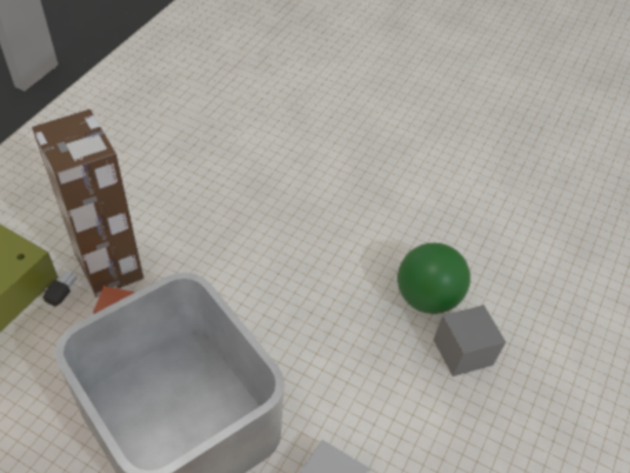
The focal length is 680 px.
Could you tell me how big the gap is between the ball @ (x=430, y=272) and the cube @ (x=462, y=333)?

1.1 cm

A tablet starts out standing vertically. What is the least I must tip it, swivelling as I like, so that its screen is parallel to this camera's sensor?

49 degrees

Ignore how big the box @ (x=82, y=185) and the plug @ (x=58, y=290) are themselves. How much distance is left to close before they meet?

0.8 cm

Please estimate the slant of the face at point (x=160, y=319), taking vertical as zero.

0 degrees

